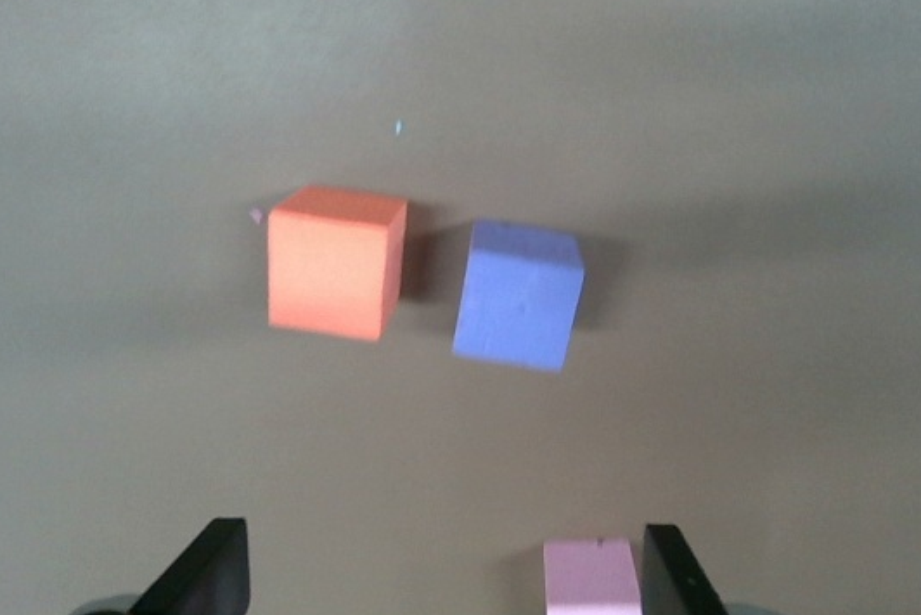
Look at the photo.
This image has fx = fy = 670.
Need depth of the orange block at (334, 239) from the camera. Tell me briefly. 33.9cm or so.
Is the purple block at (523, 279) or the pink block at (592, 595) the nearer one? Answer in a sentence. The nearer one is the purple block.
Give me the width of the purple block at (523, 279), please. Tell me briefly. About 5.8cm across.
